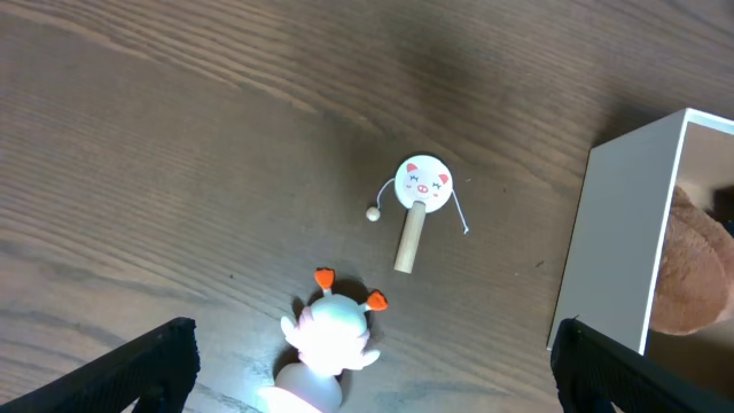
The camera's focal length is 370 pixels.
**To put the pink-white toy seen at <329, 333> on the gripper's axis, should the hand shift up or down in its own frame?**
Down.

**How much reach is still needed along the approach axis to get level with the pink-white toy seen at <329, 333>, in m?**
About 0.13 metres.

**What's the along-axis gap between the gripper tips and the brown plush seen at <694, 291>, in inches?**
About 5 inches.

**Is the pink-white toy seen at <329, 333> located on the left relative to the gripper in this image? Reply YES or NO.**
YES.

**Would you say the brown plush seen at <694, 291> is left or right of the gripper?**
Right.

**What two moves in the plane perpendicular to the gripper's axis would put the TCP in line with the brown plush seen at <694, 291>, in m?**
0.23 metres right, then 0.09 metres down.

